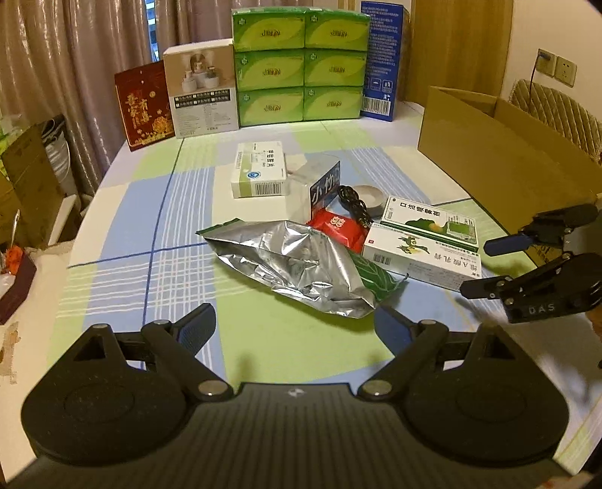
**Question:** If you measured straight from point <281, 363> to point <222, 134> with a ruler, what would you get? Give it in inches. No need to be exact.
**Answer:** Approximately 18 inches.

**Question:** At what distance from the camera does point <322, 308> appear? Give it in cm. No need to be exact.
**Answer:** 21 centimetres.

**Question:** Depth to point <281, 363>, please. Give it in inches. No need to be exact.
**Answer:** Approximately 8 inches.

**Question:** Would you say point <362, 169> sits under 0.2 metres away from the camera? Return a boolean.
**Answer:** false

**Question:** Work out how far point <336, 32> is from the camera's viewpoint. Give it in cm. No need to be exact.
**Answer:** Somewhere near 42 centimetres.

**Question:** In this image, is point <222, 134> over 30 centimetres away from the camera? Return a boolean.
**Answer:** true

